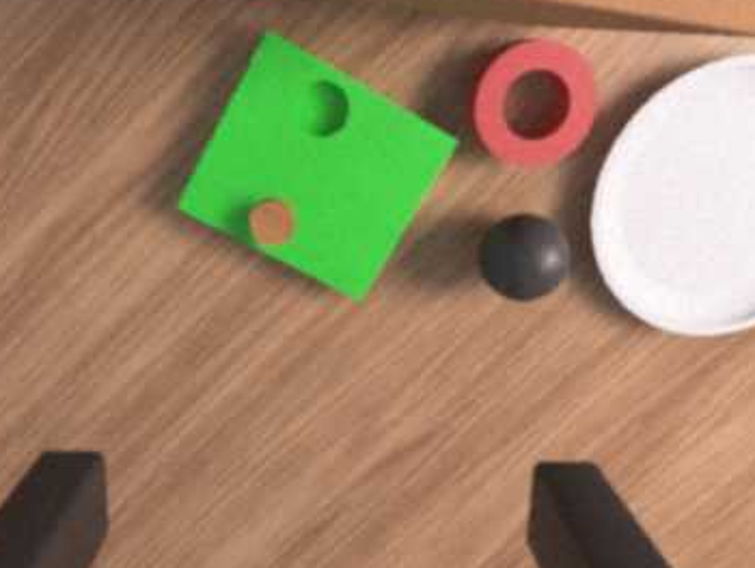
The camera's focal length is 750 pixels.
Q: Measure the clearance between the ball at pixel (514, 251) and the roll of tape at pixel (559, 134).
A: 0.022 m
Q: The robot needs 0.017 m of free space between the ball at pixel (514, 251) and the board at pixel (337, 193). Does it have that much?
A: Yes
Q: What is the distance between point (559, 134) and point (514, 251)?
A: 0.058 m
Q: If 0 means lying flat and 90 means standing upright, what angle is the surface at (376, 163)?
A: 0°
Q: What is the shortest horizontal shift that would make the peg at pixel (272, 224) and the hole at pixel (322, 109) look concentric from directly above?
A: 0.056 m
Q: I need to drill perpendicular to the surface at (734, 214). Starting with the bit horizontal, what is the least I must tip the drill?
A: 90°
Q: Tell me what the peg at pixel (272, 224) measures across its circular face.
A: 0.021 m
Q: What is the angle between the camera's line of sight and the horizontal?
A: 68°
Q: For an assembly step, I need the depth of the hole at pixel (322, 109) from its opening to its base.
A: 0.008 m
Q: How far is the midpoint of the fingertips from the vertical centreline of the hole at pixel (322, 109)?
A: 0.047 m
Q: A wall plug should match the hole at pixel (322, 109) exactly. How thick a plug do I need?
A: 0.025 m
